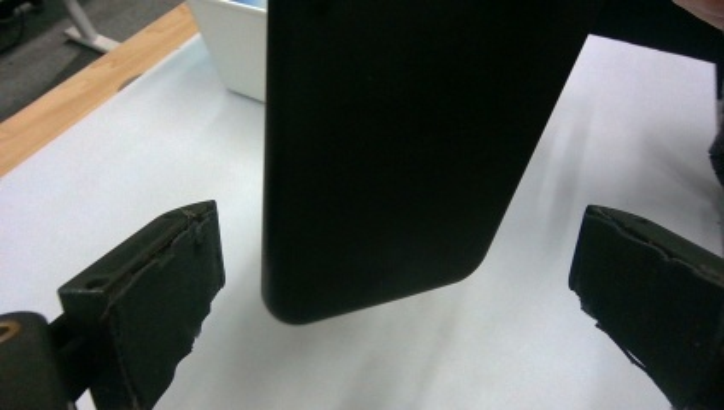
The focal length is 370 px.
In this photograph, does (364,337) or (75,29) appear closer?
(364,337)

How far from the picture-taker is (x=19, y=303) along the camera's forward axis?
0.23 metres

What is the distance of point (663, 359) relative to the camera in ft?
0.22

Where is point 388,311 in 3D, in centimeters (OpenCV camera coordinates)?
(1.6, 6.5, 22.6)

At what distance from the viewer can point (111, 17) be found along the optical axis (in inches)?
65.22

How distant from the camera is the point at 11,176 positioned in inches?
11.44

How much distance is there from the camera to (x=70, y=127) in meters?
0.32

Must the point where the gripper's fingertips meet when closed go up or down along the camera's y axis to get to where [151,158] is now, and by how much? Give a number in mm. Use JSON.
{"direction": "up", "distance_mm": 46}

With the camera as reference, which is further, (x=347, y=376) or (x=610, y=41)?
(x=610, y=41)

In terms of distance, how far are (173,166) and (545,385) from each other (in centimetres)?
29.7

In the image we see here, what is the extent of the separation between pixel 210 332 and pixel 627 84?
41.3 centimetres

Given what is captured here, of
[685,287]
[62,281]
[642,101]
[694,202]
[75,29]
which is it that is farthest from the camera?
[75,29]

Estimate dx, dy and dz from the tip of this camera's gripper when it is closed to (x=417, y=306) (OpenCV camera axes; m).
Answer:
(0.024, 0.054, 0.114)

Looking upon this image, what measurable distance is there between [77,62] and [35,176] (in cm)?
157.5

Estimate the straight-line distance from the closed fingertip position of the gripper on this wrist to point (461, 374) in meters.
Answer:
0.13

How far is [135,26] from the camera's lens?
5.326 feet

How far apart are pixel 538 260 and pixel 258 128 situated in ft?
0.79

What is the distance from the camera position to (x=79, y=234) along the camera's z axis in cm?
25.9

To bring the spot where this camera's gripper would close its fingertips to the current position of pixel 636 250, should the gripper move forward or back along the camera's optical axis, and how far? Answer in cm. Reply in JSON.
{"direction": "back", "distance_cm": 4.2}

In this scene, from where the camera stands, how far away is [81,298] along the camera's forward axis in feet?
0.18

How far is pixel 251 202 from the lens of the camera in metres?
0.27

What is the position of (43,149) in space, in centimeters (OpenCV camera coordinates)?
(-26.6, -4.7, 30.8)

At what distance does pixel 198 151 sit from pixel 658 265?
0.31 m

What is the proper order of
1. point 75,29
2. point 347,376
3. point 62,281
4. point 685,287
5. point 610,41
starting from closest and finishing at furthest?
point 685,287
point 347,376
point 62,281
point 610,41
point 75,29

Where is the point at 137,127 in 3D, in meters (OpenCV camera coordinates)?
(-0.196, -0.068, 0.321)

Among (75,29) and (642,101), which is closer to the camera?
(642,101)

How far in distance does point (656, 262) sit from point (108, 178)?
1.107 feet
